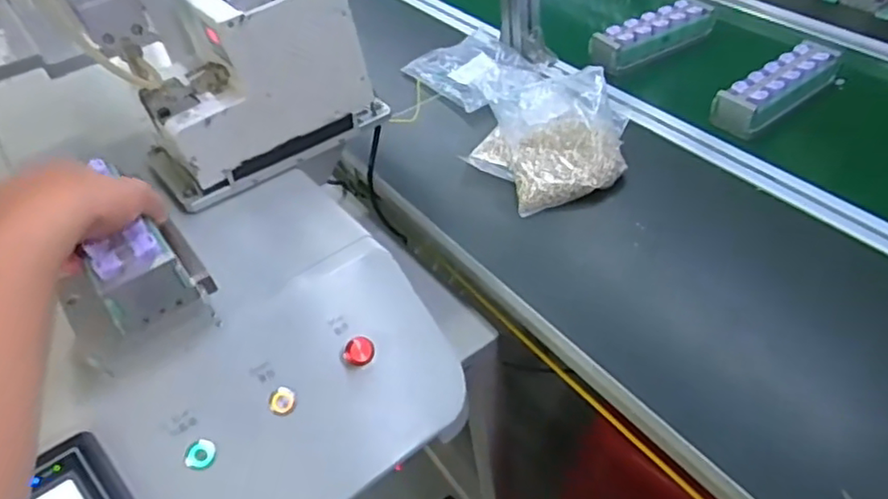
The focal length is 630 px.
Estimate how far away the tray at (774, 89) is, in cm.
82.4
